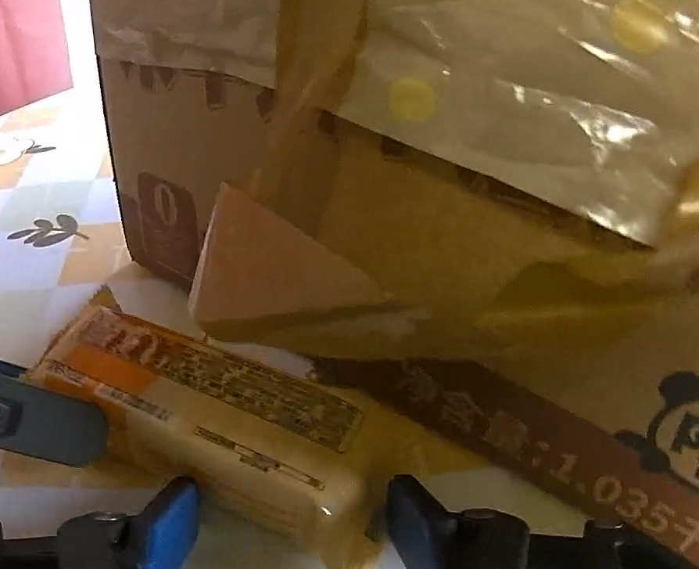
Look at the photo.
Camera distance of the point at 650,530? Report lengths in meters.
0.14 meters
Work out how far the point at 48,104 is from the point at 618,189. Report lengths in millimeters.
485 millimeters
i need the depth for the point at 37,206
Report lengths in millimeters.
299 millimeters
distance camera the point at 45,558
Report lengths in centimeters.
8 centimeters
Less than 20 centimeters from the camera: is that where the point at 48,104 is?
no
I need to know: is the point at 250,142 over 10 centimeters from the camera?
yes
